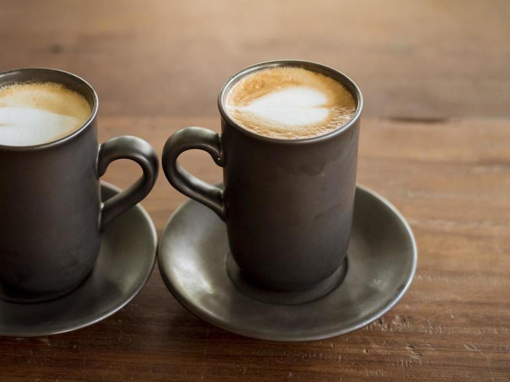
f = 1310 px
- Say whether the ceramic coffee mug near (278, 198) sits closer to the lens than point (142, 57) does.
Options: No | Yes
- Yes
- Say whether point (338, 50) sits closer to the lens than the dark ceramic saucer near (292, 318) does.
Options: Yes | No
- No
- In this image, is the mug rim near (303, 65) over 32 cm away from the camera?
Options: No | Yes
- Yes
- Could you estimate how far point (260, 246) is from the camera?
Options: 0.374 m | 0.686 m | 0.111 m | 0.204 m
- 0.686 m
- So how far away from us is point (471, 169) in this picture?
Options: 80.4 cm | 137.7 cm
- 80.4 cm
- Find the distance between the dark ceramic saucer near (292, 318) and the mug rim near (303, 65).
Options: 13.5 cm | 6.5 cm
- 13.5 cm
